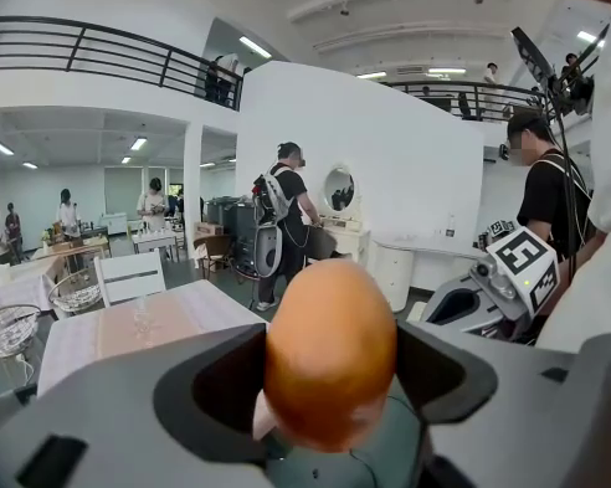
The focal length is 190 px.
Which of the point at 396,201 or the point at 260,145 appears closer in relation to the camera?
the point at 396,201

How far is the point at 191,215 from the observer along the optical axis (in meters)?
3.050

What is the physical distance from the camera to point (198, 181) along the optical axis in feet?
9.947

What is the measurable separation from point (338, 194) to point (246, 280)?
68.92 inches

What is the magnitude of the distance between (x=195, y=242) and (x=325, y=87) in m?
2.818

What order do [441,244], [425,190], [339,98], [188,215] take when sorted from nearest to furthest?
1. [441,244]
2. [425,190]
3. [339,98]
4. [188,215]

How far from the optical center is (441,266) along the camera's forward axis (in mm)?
1849

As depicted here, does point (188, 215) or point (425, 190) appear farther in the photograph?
point (188, 215)

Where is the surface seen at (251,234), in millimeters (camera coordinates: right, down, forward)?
(-712, -127, 2458)

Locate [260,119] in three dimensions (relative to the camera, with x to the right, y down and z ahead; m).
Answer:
(-0.889, -2.254, 3.042)

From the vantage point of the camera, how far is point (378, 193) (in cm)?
220.3

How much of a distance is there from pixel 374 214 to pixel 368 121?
1.260 metres

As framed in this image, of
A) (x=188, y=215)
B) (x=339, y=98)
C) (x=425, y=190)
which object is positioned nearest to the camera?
(x=425, y=190)

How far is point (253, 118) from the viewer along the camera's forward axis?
3.118m

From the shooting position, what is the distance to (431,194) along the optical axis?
73.00 inches

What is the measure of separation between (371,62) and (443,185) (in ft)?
20.382

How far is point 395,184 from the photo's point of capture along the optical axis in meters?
2.067

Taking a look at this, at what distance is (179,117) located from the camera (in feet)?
8.126

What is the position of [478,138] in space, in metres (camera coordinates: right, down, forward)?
(1.949, -1.216, 1.410)

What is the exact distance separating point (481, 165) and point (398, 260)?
5.007 feet

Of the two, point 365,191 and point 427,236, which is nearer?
point 427,236

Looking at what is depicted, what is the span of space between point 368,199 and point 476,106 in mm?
3401

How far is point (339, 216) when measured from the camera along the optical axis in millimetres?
2524
